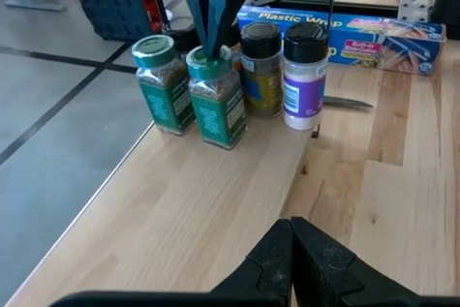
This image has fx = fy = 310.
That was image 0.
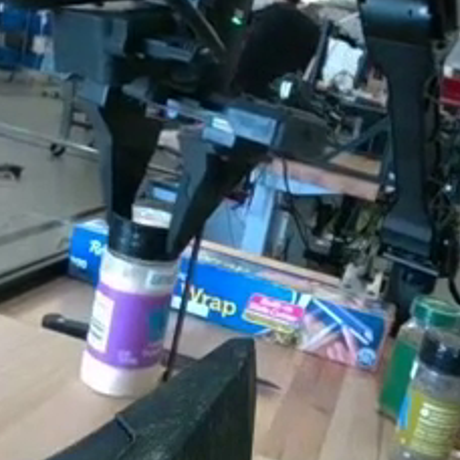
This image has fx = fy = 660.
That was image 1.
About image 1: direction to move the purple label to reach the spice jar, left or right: right
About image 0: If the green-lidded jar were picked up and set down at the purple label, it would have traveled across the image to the right.
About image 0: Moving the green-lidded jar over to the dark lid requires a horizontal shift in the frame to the right.
